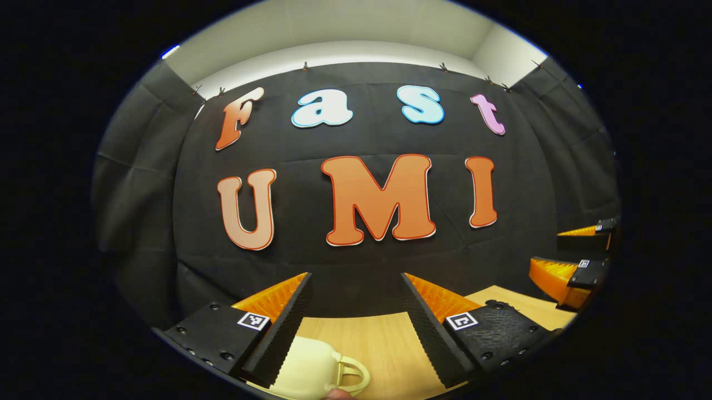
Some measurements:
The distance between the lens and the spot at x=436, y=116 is 60 centimetres.
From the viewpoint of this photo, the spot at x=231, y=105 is 60 centimetres away.
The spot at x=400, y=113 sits 60 centimetres from the camera.
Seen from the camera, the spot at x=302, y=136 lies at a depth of 60 centimetres.
